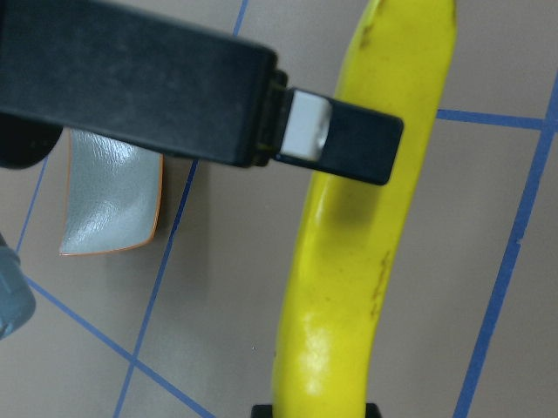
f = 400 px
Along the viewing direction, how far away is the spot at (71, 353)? 641 mm.
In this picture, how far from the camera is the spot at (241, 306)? 483 mm.
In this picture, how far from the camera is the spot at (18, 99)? 86 mm.
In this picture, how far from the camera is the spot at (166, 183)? 590 mm.
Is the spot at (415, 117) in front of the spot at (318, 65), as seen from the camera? Yes.
